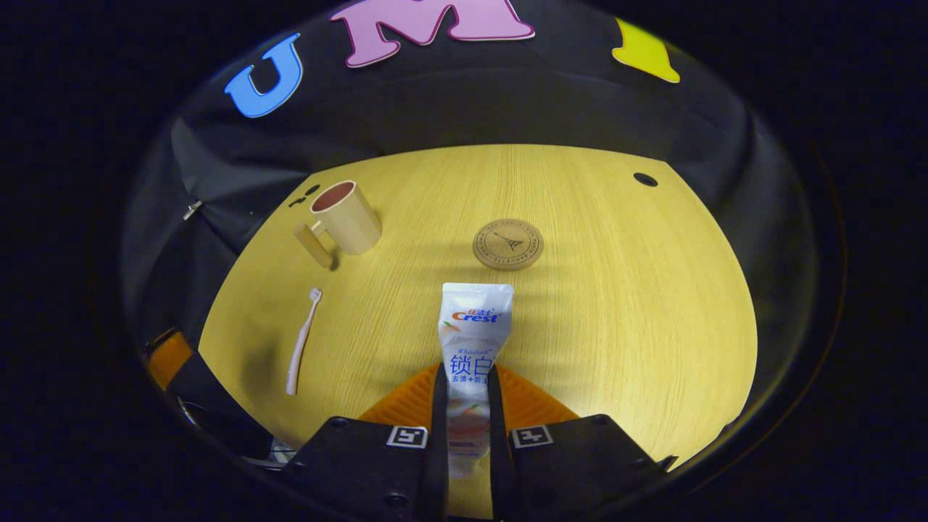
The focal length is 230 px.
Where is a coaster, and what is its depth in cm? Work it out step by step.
Position in the image: (507, 240)
Edges: (473, 244), (542, 244)
Apparent size = 542 − 473 = 69 px
True size ≈ 9.2 cm
Depth = focal length × true size / apparent size = 230 × 9.2 / 69 = 30.7 cm
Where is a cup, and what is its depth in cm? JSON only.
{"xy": [339, 207], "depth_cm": 26.4}
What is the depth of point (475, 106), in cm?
38.4
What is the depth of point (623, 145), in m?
0.39
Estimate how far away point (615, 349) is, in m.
0.19
